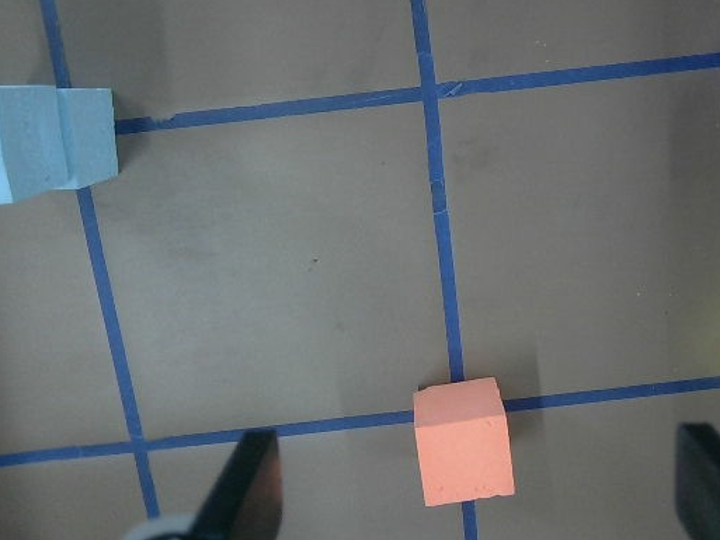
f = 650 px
- In this image, is the orange cube narrower than 4 cm?
- no
